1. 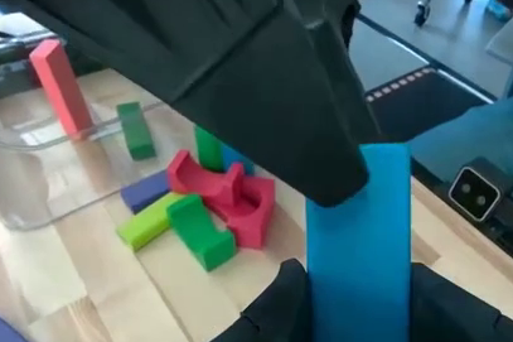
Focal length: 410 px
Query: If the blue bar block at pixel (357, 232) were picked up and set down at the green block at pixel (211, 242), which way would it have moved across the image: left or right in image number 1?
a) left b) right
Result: a
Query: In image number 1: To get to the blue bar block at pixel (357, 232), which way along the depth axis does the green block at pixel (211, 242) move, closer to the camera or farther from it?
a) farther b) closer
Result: b
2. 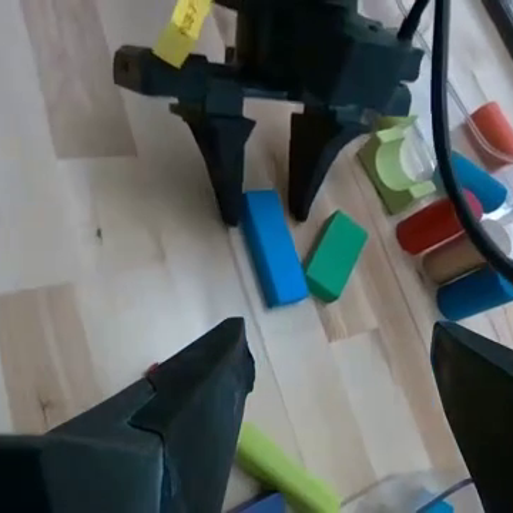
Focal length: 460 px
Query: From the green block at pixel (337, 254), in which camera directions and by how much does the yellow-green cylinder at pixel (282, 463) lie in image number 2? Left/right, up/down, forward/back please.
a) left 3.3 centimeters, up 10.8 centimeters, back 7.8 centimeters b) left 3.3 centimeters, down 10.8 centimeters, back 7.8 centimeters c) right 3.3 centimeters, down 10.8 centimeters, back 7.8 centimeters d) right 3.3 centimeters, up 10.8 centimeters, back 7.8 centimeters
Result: b
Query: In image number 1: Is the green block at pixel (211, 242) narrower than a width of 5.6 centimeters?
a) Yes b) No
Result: a
